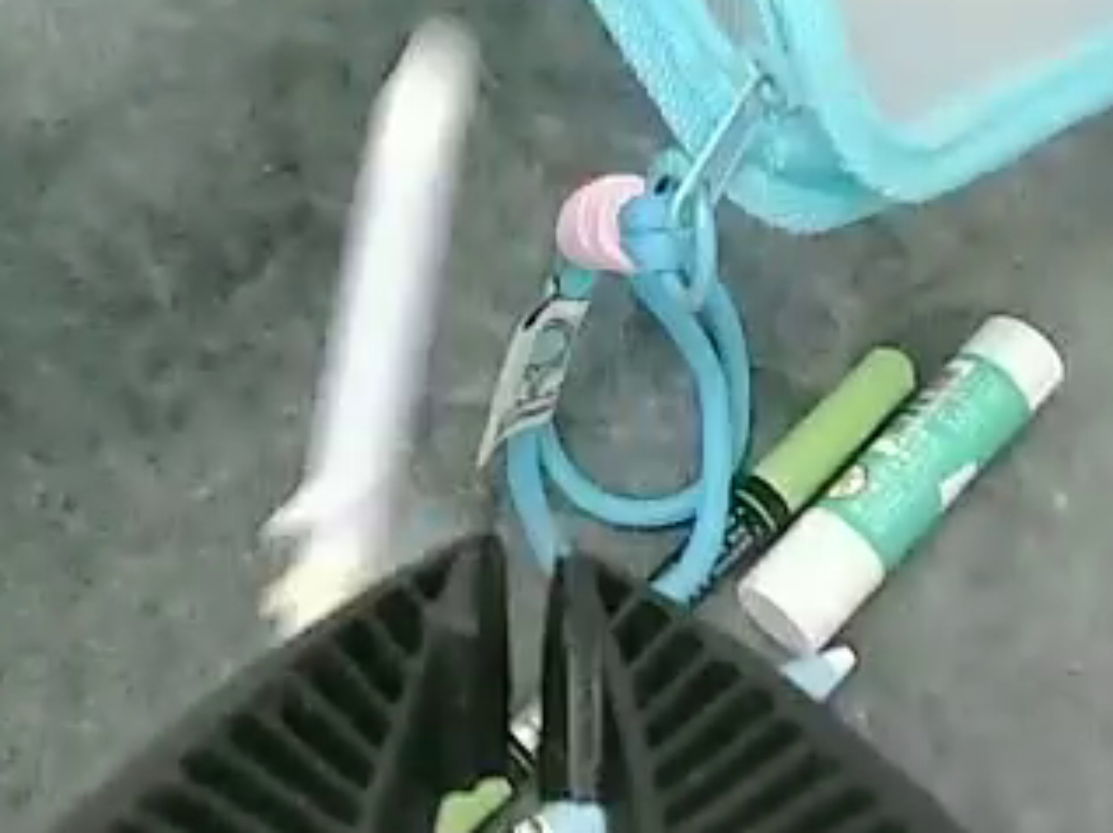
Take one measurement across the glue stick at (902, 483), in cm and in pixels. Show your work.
Physical span ≈ 2.0 cm
Opposite edges: (866, 449), (940, 518)
Apparent span = √((940 - 866)² + (518 - 449)²) = 101 px
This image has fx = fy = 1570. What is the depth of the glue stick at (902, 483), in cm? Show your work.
Distance from the camera = focal length × physical span / apparent span = 1570 × 2.0 / 101 = 31.1 cm
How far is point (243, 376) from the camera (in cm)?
29.7
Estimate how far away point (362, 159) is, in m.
0.31
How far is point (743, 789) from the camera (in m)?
0.10
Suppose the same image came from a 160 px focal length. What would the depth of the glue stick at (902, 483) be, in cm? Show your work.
Distance from the camera = focal length × physical span / apparent span = 160 × 2.0 / 101 = 3.2 cm
